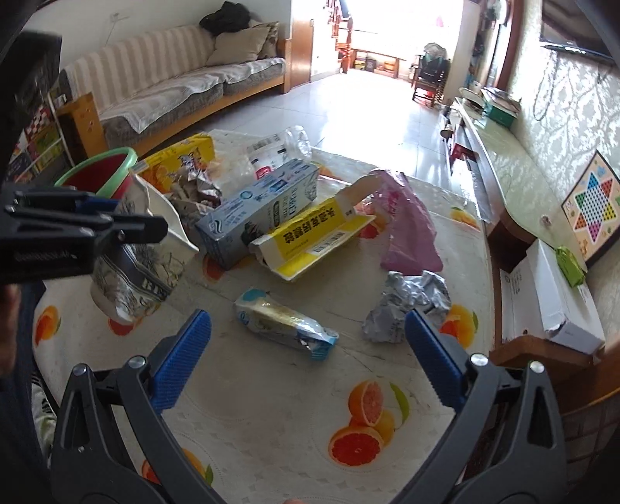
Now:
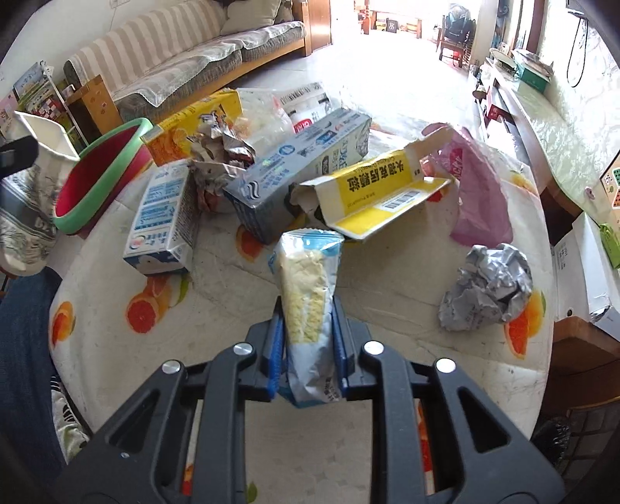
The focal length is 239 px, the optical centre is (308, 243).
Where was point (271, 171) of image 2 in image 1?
[232, 212]
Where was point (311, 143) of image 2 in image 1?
[266, 190]
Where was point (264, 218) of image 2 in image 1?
[225, 249]
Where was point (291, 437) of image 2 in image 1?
[240, 424]
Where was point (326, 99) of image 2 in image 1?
[284, 149]
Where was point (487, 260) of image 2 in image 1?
[401, 283]
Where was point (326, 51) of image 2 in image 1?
[304, 89]
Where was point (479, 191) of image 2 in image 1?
[408, 228]
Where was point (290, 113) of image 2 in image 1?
[253, 161]
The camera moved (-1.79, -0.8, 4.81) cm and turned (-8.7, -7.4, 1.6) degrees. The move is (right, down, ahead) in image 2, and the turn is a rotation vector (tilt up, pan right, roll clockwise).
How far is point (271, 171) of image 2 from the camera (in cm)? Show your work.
In image 1: (232, 212)
Lens distortion: small
Without the rotation = (232, 212) rotated by (8.7, 7.4, -1.6) degrees = (262, 177)
Shift in x = 262 − 271 = -9 px, too small to triangulate
Depth ≈ 16.8 cm
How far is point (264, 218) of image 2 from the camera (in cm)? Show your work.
In image 1: (225, 249)
Lens distortion: small
Without the rotation = (225, 249) rotated by (8.7, 7.4, -1.6) degrees = (258, 215)
Shift in x = 258 − 264 = -6 px, too small to triangulate
Depth ≈ 16.4 cm
